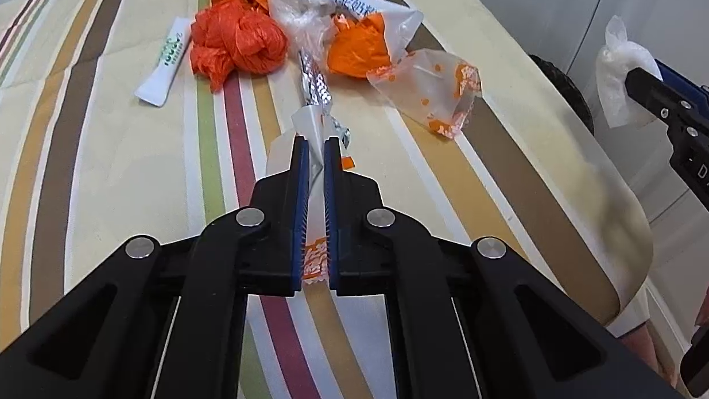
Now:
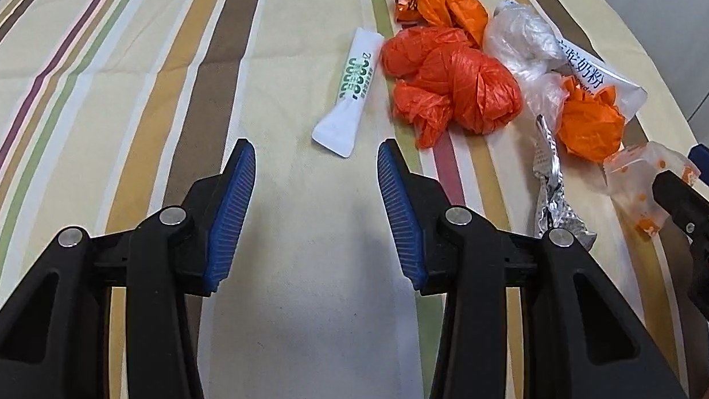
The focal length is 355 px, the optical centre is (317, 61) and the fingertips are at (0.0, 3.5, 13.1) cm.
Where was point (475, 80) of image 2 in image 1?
[234, 30]
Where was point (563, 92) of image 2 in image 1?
[331, 28]
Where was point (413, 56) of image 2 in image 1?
[203, 26]
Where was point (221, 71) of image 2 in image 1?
[86, 67]
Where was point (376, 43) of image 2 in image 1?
[189, 25]
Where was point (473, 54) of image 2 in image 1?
[237, 13]
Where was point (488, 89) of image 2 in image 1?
[243, 34]
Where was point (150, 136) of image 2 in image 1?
[40, 121]
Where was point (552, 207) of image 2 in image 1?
[296, 113]
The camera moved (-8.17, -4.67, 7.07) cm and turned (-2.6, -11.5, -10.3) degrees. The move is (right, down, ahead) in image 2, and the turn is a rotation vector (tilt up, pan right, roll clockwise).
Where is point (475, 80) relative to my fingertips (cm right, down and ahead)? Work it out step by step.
Same point in image 1: (234, 30)
Lens distortion: too large to triangulate
Depth ~ 16.5 cm
Right of the camera ~ 7.9 cm
Down from the camera ~ 0.9 cm
Offset = (right, down, depth) - fingertips = (7.9, 0.9, 16.5) - (0.0, 3.5, 13.1) = (7.9, -2.6, 3.4) cm
Would closing now pinch that exact spot? no
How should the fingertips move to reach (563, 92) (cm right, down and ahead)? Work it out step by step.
Same point in image 1: (331, 28)
Lens distortion: too large to triangulate
Depth ~ 16.8 cm
Right of the camera ~ 14.1 cm
Down from the camera ~ 1.8 cm
Offset = (right, down, depth) - fingertips = (14.1, 1.8, 16.8) - (0.0, 3.5, 13.1) = (14.1, -1.7, 3.7) cm
Would closing now pinch that exact spot? no
